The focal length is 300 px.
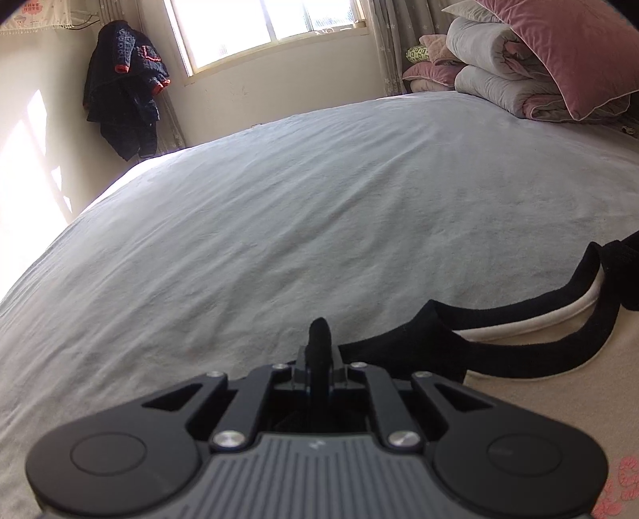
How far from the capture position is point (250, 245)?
1.011 feet

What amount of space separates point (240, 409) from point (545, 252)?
253mm

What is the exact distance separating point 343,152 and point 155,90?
75.26 inches

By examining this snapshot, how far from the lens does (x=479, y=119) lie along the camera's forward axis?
552mm

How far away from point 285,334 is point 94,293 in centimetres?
31.5

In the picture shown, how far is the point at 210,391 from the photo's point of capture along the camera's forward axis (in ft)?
0.252

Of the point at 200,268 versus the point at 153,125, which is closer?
the point at 200,268

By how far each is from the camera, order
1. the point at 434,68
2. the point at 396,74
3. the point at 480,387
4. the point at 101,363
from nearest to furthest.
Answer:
the point at 480,387, the point at 101,363, the point at 434,68, the point at 396,74

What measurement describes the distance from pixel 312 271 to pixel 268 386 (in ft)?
0.548

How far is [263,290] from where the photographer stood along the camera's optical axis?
0.246 metres

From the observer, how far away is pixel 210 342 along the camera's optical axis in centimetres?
21.2

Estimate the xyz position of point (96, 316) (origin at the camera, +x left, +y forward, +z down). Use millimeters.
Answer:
(262, 282, 42)

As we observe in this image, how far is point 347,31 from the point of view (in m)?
1.585

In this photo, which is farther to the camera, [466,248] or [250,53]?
[250,53]

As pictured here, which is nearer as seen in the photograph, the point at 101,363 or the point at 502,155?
the point at 101,363

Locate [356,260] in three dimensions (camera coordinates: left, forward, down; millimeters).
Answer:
(-33, 248, -18)

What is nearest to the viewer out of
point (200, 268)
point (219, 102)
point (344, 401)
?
point (344, 401)

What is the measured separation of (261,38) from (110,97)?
1.181m

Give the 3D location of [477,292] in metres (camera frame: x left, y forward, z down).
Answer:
(-0.112, 0.188, 0.008)

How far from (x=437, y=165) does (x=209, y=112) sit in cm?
216.3

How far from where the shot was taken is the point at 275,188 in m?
0.426

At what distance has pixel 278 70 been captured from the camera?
1.765 meters

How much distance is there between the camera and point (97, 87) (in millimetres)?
1273
